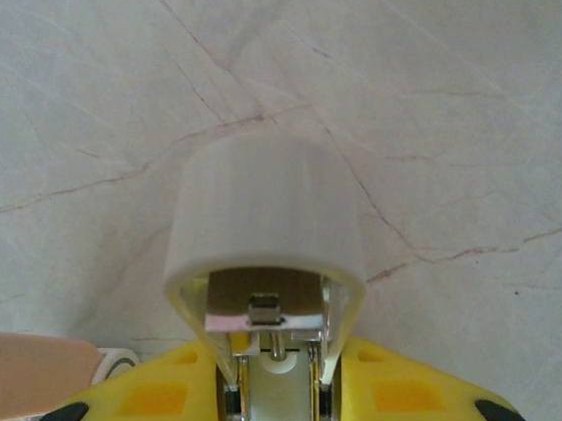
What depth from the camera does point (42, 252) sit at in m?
0.118

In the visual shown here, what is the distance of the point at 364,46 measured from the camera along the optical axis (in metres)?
0.103

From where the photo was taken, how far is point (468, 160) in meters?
0.101

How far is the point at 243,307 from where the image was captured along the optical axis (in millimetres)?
60

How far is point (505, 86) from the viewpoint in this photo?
9.9 centimetres

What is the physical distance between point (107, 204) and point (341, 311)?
8.1 centimetres

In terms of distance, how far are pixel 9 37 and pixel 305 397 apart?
13.1 cm

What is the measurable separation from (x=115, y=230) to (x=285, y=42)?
0.072 metres

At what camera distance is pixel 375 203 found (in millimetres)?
105

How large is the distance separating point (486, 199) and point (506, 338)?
3.7 cm

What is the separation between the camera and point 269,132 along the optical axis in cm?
10.7

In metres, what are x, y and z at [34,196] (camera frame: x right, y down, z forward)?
(-0.076, -0.004, 0.117)

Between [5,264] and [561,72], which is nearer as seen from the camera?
[561,72]

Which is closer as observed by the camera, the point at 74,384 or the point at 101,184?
the point at 74,384

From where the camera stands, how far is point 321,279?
0.063 m

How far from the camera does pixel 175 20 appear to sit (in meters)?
0.108

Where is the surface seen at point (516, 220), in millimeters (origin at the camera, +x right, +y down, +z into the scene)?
(60, 3, 101)

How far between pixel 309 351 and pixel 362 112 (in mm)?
61

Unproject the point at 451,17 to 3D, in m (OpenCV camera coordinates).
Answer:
(0.043, -0.049, 0.100)

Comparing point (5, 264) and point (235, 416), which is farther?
point (5, 264)
